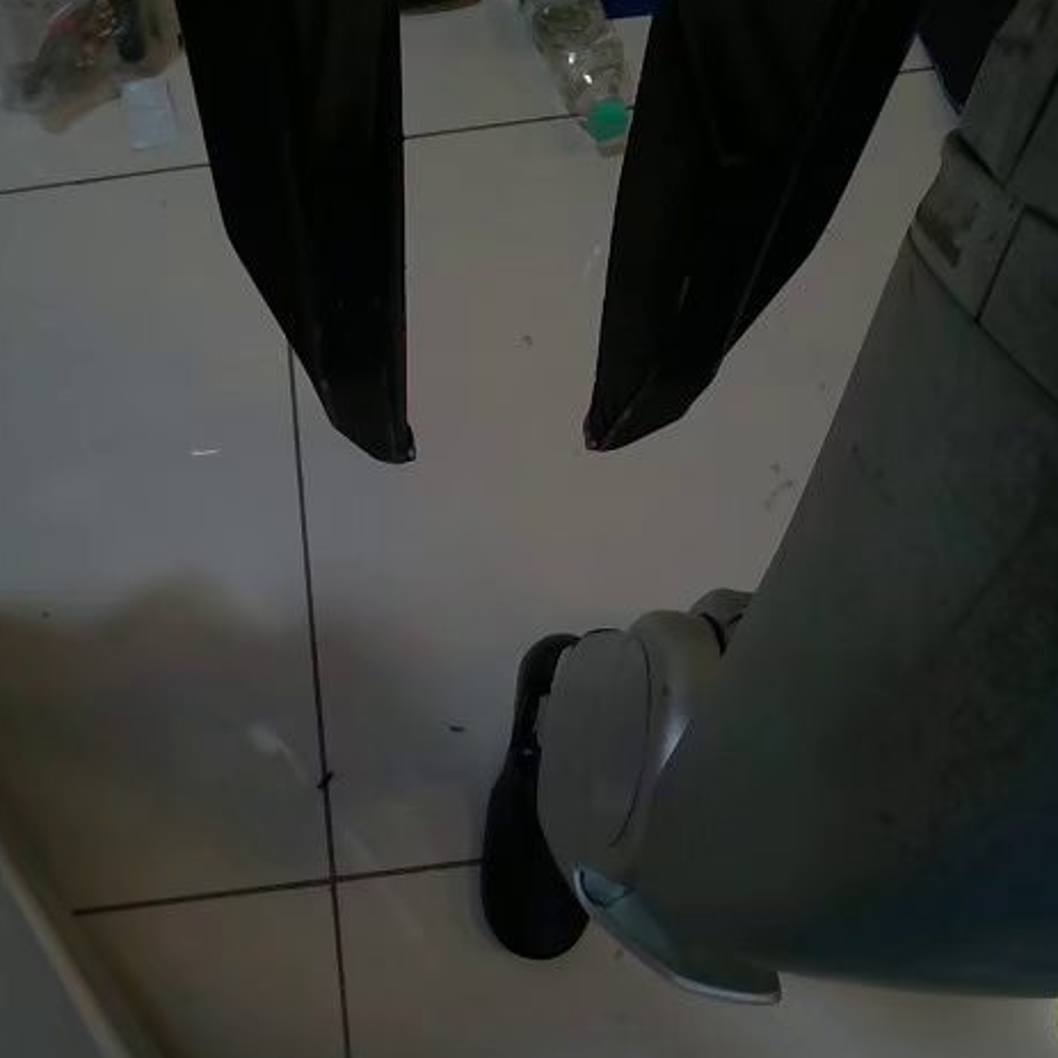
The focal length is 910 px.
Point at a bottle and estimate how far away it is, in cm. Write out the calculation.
Pixel: (576, 39)
Edge pixels: (551, 75), (619, 42)
Span in pixels = sqrt((619 - 551)**2 + (75 - 42)**2) = 76 px
Real span ~ 5.8 cm
Depth = focal length * real span / span in pixels = 910 * 5.8 / 76 = 69.4 cm
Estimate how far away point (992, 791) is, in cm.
11.1
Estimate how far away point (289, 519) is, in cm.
63.5
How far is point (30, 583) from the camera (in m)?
0.62
